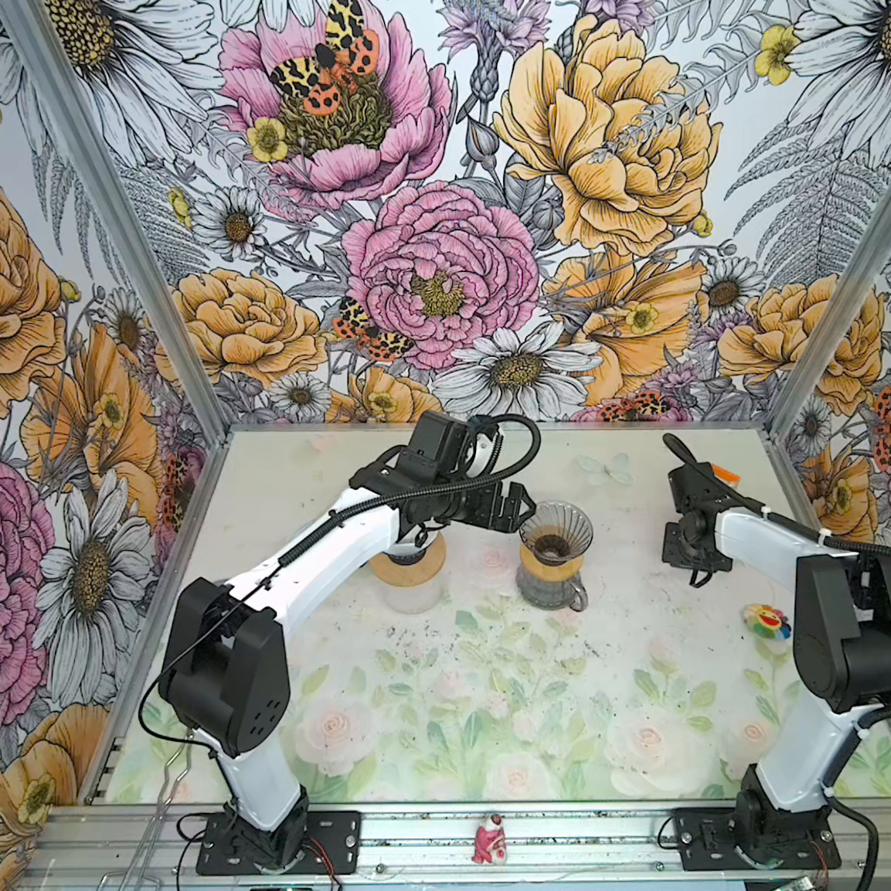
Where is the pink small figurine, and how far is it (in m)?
(491, 841), 0.717 m
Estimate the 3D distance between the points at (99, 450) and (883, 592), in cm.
101.9
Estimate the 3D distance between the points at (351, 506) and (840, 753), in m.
0.54
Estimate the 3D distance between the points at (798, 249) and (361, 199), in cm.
72.6
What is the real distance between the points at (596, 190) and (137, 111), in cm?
67.1
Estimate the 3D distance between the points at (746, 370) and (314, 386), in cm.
88.0
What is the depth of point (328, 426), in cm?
128.8
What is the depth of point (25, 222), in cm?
73.6
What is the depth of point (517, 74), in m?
0.80
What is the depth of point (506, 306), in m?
1.06
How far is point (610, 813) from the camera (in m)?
0.79
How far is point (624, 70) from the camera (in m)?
0.79
